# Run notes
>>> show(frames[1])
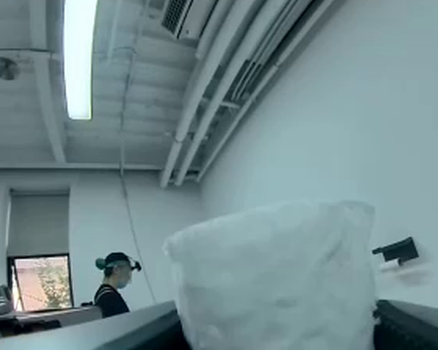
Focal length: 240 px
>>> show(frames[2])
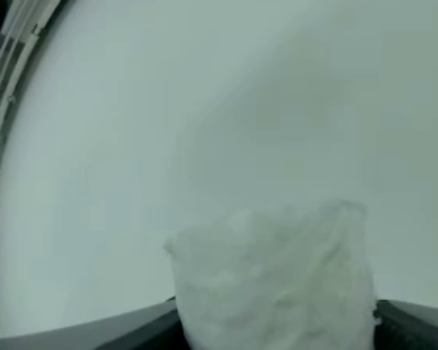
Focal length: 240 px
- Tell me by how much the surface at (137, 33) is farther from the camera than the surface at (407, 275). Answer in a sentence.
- Behind the surface at (407, 275), at a greater camera distance, sits the surface at (137, 33), by 0.33 meters.
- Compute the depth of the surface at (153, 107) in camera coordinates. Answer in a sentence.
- Relative to the camera, the surface at (153, 107) sits at a depth of 0.39 meters.
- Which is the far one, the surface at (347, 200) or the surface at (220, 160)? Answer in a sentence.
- Looking at the surface at (347, 200) and the surface at (220, 160), the one further back is the surface at (220, 160).
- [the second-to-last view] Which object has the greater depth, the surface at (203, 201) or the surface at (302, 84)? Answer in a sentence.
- Looking at the surface at (203, 201) and the surface at (302, 84), the one further back is the surface at (203, 201).
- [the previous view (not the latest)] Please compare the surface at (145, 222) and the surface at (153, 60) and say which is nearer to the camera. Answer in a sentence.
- Between the surface at (145, 222) and the surface at (153, 60), the lens is nearest to the surface at (153, 60).
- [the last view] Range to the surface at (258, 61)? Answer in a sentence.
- The z-distance from the camera to the surface at (258, 61) is 0.28 meters.
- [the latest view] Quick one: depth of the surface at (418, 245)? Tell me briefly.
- The surface at (418, 245) is at a depth of 0.16 meters.
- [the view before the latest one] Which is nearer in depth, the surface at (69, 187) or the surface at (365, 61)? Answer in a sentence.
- Of the surface at (365, 61) and the surface at (69, 187), the one nearer the lens is the surface at (365, 61).
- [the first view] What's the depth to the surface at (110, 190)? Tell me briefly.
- The surface at (110, 190) is at a depth of 3.00 meters.
